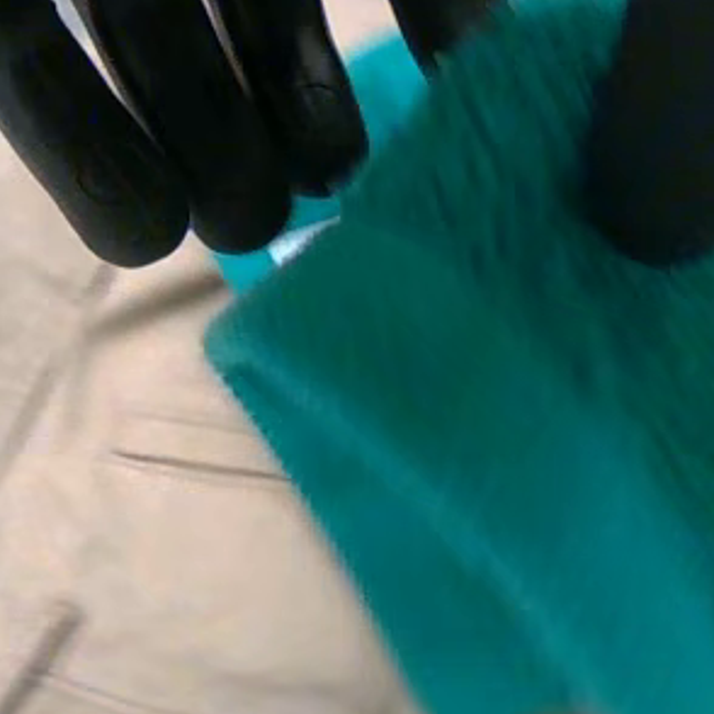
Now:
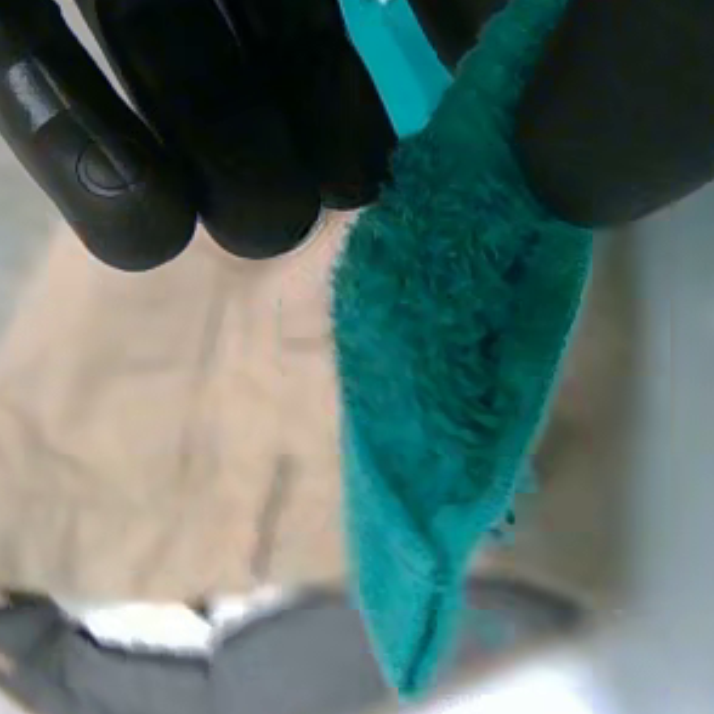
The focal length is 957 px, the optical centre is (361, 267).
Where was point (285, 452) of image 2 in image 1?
[74, 602]
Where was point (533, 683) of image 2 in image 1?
out of view
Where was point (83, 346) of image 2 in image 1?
out of view
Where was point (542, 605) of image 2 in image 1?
out of view
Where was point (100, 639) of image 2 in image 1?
out of view
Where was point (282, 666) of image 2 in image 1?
out of view
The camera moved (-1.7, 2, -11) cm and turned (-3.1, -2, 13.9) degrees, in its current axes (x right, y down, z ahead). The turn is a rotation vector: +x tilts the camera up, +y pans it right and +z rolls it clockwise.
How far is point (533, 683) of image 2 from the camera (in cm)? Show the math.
In image 1: out of view, so can't triangulate
Depth by eye ≈ 27.0 cm
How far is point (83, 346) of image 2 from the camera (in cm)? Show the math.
In image 1: out of view, so can't triangulate
Depth by eye ≈ 41.4 cm
